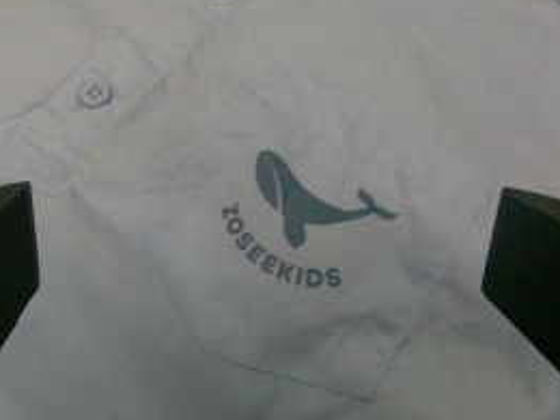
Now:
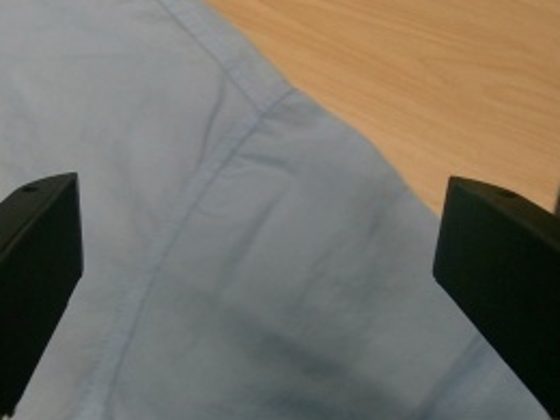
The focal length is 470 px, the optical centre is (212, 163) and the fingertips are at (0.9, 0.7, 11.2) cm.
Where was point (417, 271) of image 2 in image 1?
out of view
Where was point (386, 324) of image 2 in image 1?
out of view
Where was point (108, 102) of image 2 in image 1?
[509, 61]
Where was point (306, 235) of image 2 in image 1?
out of view
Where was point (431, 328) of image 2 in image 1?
out of view
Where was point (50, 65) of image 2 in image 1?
[446, 23]
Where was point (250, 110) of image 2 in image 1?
out of view
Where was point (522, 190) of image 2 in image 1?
out of view
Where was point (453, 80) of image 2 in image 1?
out of view
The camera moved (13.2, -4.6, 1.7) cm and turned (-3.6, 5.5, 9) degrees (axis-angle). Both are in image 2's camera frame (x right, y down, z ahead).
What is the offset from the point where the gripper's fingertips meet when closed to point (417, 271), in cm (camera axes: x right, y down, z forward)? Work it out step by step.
Match in image 1: out of view, so can't triangulate
Estimated depth ≈ 14.7 cm
Right of the camera = (x − centre x) × depth ÷ focal length = (417 − 212) × 14.7 ÷ 470 = 6.4 cm
Down from the camera = (y − centre y) × depth ÷ focal length = (271 − 163) × 14.7 ÷ 470 = 3.4 cm
Offset = (right, down, depth) − fingertips = (6.4, 3.4, 14.7) − (0.9, 0.7, 11.2) = (5.5, 2.7, 3.5) cm
Between the fingers? no
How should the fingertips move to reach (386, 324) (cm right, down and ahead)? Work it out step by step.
Match in image 1: out of view, so can't triangulate
Estimated depth ≈ 14.0 cm
Right of the camera = (x − centre x) × depth ÷ focal length = (386 − 212) × 14.0 ÷ 470 = 5.2 cm
Down from the camera = (y − centre y) × depth ÷ focal length = (324 − 163) × 14.0 ÷ 470 = 4.8 cm
Offset = (right, down, depth) − fingertips = (5.2, 4.8, 14.0) − (0.9, 0.7, 11.2) = (4.3, 4.1, 2.8) cm
Between the fingers? no
